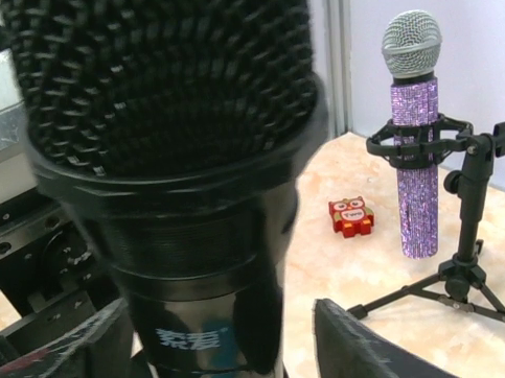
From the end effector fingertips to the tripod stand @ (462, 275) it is 35.7 cm.
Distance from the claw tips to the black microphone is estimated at 9.7 cm.
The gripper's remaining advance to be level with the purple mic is 30.5 cm.
